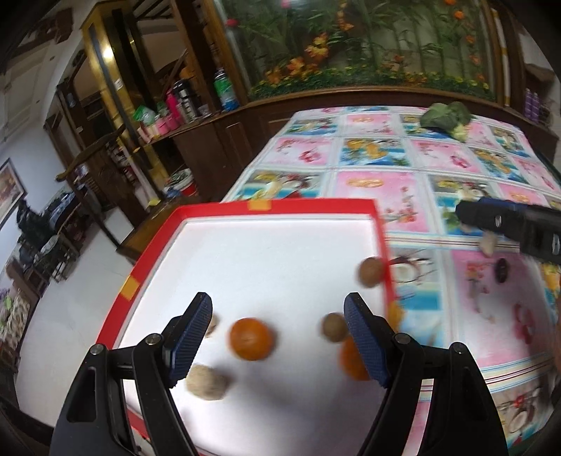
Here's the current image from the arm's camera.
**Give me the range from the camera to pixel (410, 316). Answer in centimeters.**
Around 14.3 cm.

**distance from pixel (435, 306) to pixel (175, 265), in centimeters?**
Around 27.1 cm.

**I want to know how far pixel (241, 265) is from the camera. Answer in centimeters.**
Around 21.4 cm.

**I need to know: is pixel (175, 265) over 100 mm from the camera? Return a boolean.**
True

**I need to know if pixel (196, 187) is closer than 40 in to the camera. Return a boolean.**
False

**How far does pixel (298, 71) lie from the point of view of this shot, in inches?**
Around 39.5 in.

